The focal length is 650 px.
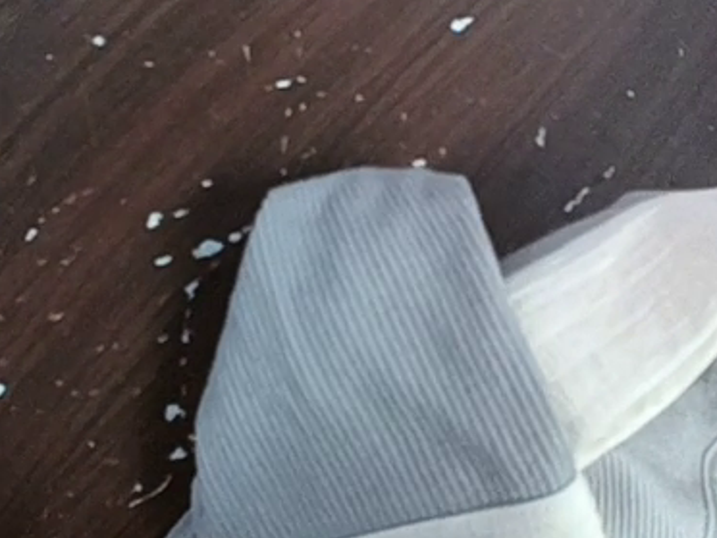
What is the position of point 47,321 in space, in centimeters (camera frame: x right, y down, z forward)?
(-7.3, 1.2, 14.0)

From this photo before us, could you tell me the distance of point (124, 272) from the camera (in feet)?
0.48

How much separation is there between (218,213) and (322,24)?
6.5 cm

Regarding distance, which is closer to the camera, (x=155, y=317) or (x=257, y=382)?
(x=257, y=382)

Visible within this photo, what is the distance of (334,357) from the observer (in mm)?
111

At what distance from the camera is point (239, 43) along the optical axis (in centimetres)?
16.9

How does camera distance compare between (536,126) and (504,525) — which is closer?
(504,525)

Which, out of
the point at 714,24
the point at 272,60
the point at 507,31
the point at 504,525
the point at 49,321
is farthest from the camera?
the point at 714,24

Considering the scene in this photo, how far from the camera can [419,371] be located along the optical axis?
0.344ft

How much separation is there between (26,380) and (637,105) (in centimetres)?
20.2

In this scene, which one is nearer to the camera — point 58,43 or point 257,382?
point 257,382

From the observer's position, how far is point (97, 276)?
0.476ft

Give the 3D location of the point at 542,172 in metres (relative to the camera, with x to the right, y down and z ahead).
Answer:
(0.054, -0.029, 0.185)

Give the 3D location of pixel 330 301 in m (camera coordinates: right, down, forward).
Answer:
(-0.005, 0.006, 0.114)

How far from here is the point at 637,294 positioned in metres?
0.10

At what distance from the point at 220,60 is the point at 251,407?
9.7cm

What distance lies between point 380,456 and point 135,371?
0.07 meters

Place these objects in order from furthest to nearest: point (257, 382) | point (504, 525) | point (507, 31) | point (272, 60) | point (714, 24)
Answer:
point (714, 24) > point (507, 31) > point (272, 60) > point (257, 382) > point (504, 525)

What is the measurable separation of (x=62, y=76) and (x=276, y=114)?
5.9cm

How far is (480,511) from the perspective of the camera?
0.10 metres

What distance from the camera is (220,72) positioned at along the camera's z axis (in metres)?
0.17

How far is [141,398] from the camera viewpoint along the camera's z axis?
0.14 metres

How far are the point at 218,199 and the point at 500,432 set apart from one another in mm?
93
